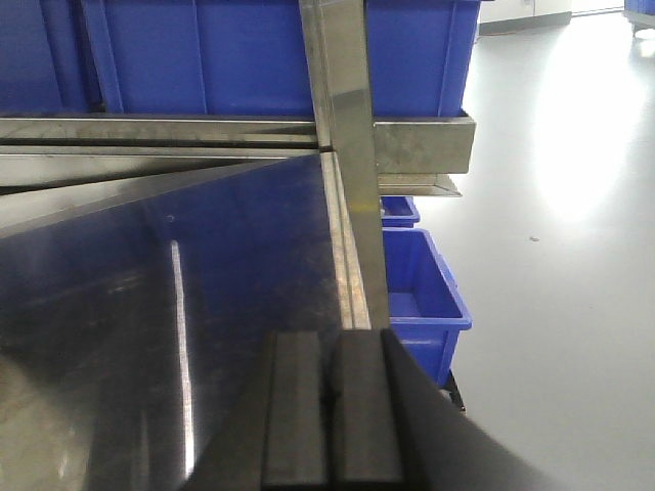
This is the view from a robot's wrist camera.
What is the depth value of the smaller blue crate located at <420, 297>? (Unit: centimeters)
Around 156.0 centimeters.
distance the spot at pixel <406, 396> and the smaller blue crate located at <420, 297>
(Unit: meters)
Roughly 1.506 meters.
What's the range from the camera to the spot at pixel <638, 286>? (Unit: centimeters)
Its depth is about 161.1 centimeters.
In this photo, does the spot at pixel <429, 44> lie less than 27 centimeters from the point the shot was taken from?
no
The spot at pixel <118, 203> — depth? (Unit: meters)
Estimated at 0.553 meters.
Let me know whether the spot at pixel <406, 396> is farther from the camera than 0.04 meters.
yes
